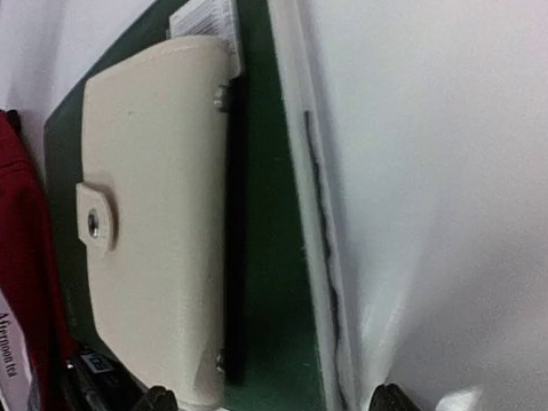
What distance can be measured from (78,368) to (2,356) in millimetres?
192

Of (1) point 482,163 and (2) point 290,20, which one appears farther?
(2) point 290,20

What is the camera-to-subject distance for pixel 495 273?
75 mm

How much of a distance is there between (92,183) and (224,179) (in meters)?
0.06

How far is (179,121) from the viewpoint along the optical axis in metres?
0.10

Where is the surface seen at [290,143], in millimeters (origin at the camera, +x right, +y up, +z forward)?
(4, 15, 96)

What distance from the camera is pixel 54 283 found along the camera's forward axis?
10.52 inches

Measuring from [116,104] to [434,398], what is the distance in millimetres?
127

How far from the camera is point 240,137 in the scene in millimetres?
107

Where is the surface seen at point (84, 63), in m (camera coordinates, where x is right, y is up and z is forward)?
(-0.123, 0.092, 0.224)

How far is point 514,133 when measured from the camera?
0.07 meters

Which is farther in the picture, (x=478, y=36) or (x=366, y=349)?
(x=366, y=349)

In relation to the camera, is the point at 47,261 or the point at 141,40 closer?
the point at 141,40

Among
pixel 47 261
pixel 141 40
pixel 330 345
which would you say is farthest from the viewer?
pixel 47 261

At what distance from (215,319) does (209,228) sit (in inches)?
0.99

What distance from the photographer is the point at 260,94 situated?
10.1 centimetres

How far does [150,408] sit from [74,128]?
0.17 meters

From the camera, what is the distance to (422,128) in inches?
3.37

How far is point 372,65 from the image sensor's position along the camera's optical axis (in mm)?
93

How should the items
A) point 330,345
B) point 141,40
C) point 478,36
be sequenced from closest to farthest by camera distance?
point 478,36 < point 330,345 < point 141,40

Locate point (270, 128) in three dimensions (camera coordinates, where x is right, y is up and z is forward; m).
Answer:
(-0.001, 0.020, 0.099)

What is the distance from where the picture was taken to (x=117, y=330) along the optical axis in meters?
0.13

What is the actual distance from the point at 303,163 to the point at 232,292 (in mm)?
44
